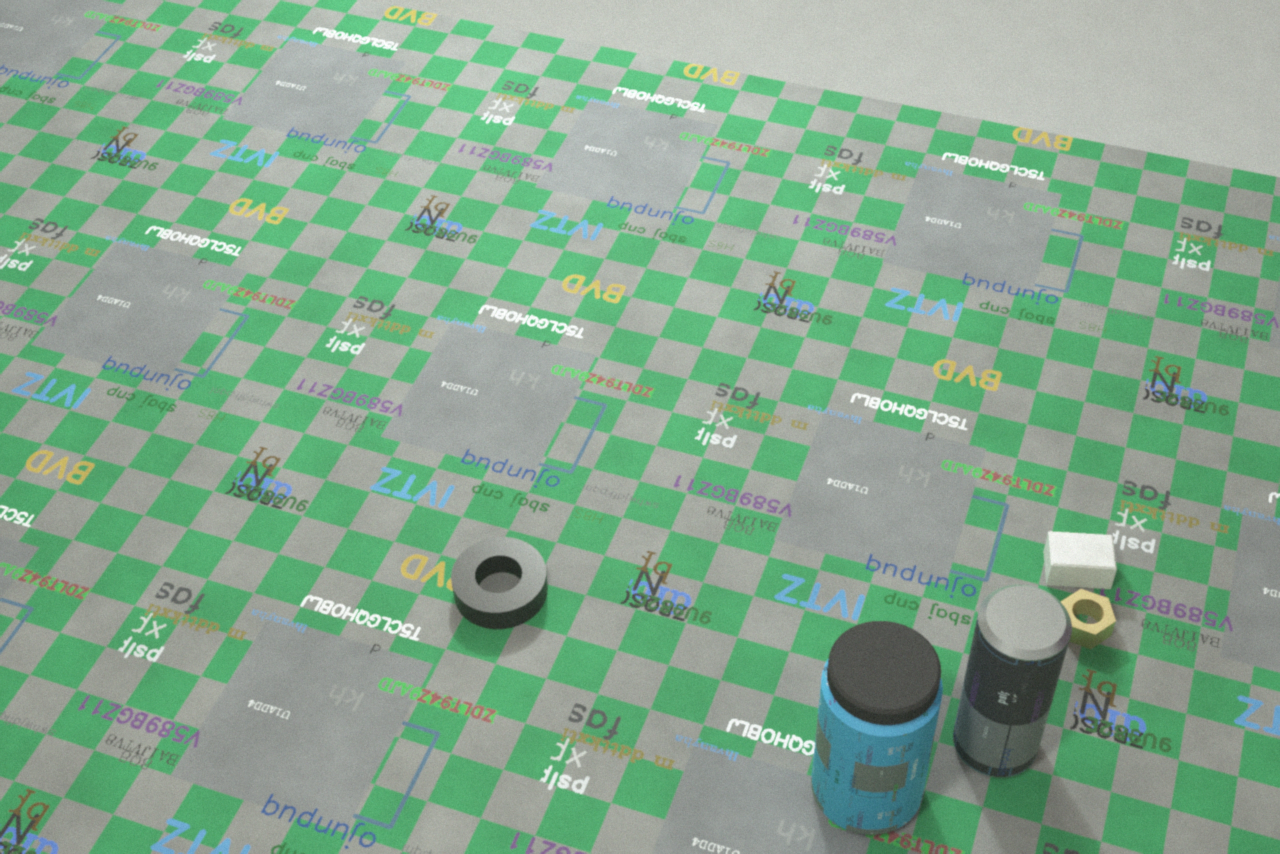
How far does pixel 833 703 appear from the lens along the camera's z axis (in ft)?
3.118

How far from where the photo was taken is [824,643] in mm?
1120

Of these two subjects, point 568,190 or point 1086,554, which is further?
point 568,190

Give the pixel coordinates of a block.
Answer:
(1079, 560)

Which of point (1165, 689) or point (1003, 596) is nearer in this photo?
point (1003, 596)

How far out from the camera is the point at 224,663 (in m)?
1.119

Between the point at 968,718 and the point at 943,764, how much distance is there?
49 mm

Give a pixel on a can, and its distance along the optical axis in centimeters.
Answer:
(1010,679), 96.8 centimeters

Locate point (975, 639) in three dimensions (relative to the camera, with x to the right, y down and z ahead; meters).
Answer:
(0.194, 0.123, 0.980)

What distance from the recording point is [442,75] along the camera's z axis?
5.107ft

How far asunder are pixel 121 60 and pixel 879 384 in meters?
0.794

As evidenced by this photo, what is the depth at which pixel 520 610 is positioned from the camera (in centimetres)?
112.5

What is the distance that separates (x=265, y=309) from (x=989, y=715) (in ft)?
2.189

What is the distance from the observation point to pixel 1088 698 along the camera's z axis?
1087mm

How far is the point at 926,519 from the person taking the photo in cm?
118.9

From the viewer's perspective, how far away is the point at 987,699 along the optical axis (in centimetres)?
99.3

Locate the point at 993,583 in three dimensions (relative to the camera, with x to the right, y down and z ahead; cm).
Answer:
(24.0, 10.6, 115.0)

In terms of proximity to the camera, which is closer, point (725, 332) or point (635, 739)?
point (635, 739)

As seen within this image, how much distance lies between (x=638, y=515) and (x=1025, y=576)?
0.270 meters
